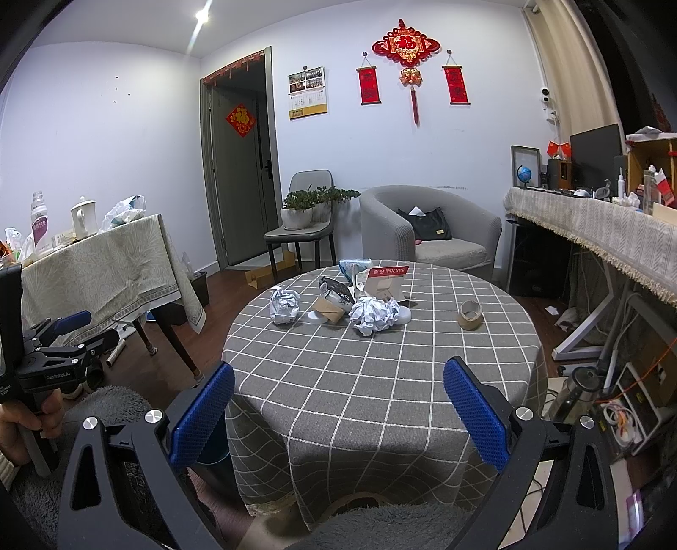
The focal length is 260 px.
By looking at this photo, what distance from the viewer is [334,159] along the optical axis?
5.825 ft

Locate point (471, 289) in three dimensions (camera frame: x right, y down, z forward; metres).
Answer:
(0.252, 0.008, 0.446)

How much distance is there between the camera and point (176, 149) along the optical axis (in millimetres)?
1797

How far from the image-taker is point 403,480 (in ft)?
0.689

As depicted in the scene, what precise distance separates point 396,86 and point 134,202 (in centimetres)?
174.9

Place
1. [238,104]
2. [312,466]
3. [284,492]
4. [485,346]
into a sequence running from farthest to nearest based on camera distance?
[238,104] > [284,492] > [485,346] > [312,466]

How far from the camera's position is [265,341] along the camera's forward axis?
1.157 feet

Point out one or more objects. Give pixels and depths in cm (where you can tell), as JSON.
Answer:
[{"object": "round table", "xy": [381, 380], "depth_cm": 26.3}, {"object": "long cluttered desk", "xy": [593, 224]}, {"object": "grey armchair", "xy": [427, 236], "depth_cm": 147.5}, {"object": "red-and-white card package", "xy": [387, 281], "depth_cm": 42.4}, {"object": "tape roll", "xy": [470, 315]}]

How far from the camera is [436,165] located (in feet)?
5.137

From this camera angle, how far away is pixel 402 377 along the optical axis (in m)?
0.265

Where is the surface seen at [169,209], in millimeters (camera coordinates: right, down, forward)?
(-1485, -669, 1863)

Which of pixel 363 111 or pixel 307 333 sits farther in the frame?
pixel 363 111

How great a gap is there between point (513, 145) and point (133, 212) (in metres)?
2.168

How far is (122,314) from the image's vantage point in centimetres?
56.7

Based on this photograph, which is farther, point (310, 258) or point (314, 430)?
point (310, 258)

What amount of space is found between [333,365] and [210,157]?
2.659m

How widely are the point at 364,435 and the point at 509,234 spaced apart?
1689 mm

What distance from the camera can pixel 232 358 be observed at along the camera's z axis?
0.315 metres
